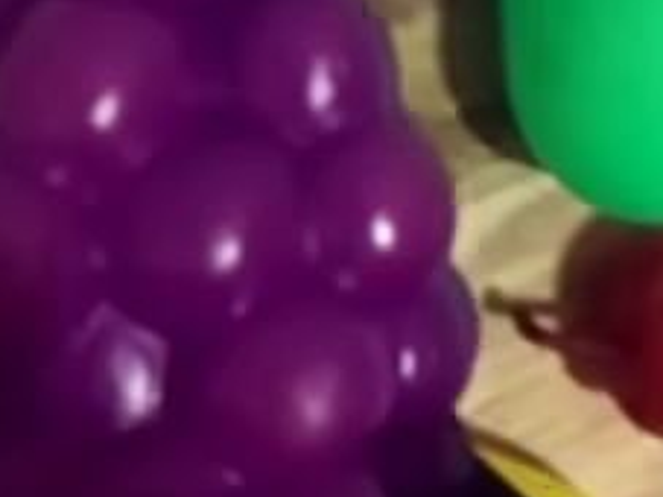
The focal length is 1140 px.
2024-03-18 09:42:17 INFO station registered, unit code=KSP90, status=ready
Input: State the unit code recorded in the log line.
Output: The unit code is KSP90.
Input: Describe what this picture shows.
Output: A close-up of a shiny purple bunch of toy-like grapes on a pale wooden surface, with a smooth green object and a dark red, stemmed object at the right.
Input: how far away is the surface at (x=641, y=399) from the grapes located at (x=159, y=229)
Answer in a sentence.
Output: The surface at (x=641, y=399) lies at a distance from the grapes located at (x=159, y=229) of about 0.203 m.
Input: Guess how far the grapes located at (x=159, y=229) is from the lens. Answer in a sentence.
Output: The distance from the camera to the grapes located at (x=159, y=229) is 0.094 m.
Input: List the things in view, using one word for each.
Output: Grapes, fruit, table
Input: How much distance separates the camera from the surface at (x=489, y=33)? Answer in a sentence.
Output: Measured from the camera, the surface at (x=489, y=33) is 0.271 m away.
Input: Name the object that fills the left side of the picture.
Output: A bunch of purple grapes
